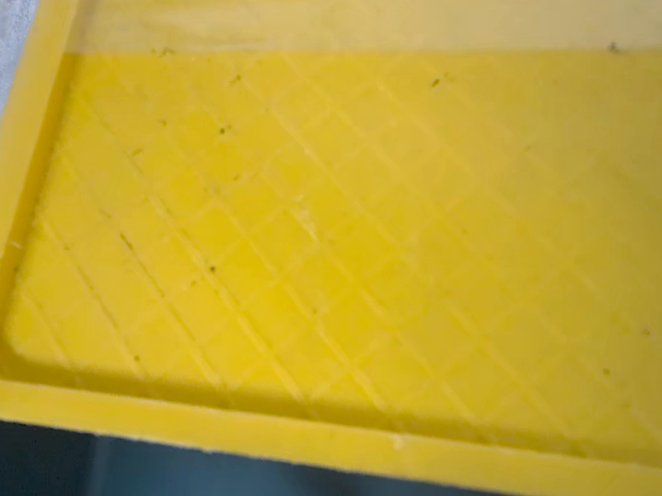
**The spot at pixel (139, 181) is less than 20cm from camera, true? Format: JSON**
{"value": true}

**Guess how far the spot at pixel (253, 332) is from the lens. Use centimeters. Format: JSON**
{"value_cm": 9}

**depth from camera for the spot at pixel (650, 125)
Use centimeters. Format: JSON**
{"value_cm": 10}

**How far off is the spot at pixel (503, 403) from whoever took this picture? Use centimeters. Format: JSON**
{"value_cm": 8}

